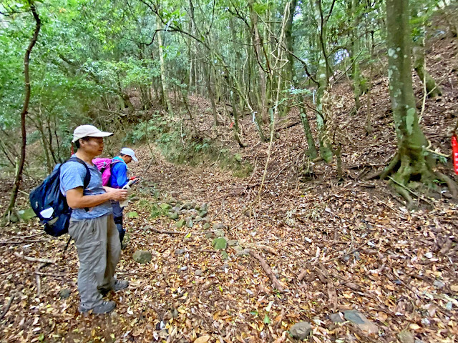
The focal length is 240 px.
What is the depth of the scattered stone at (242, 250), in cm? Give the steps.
Edges: (234, 249), (249, 249)
Real size ≈ 27.2 cm
Size in the image = 249 − 234 = 15 px
Depth = focal length × real size ÷ size in the image = 240 × 27.2 ÷ 15 = 435.2 cm
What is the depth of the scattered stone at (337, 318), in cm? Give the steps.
Edges: (329, 317), (343, 317)
Real size ≈ 16.5 cm
Size in the image = 343 − 329 = 14 px
Depth = focal length × real size ÷ size in the image = 240 × 16.5 ÷ 14 = 282.9 cm
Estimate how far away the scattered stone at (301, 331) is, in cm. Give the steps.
Edges: (289, 330), (311, 330)
Real size ≈ 24.3 cm
Size in the image = 311 − 289 = 22 px
Depth = focal length × real size ÷ size in the image = 240 × 24.3 ÷ 22 = 265.1 cm
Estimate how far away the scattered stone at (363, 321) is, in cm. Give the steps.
Edges: (344, 310), (376, 332)
Real size ≈ 44.9 cm
Size in the image = √((376 − 344)² + (332 − 310)²) = 39 px
Depth = focal length × real size ÷ size in the image = 240 × 44.9 ÷ 39 = 276.3 cm
